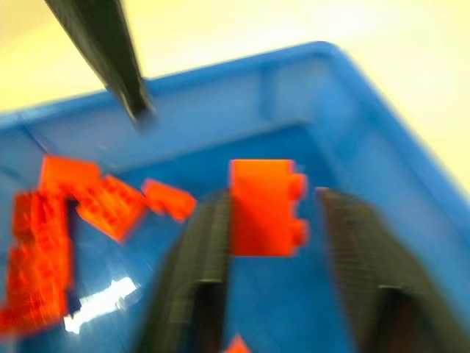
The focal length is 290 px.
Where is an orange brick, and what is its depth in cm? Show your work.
Position in the image: (265, 208)
Endpoints: (269, 159), (269, 256)
Size in pixels = 256 - 159 = 97 px
Physical size ≈ 3.2 cm
Distance from the camera = focal length × physical size / size in pixels = 290 × 3.2 / 97 = 9.6 cm
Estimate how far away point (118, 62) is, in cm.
8.2
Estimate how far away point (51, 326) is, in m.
0.155
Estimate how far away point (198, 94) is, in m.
0.179
